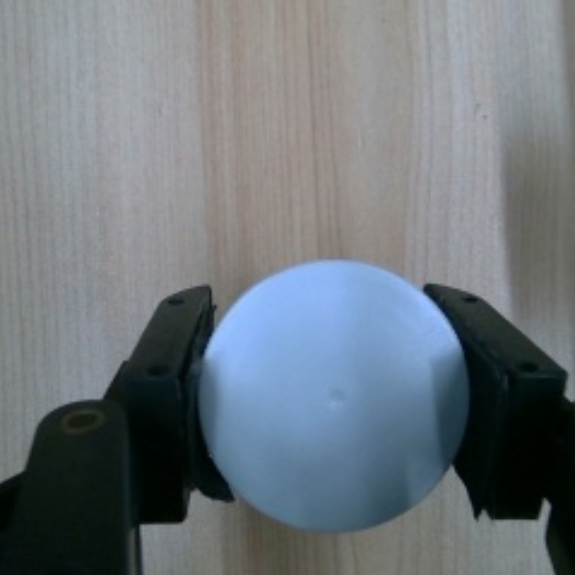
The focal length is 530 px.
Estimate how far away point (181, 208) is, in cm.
13.1
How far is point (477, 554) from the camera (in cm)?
13.2
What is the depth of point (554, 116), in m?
0.132
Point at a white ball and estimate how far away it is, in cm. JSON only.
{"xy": [335, 378], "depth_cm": 7.7}
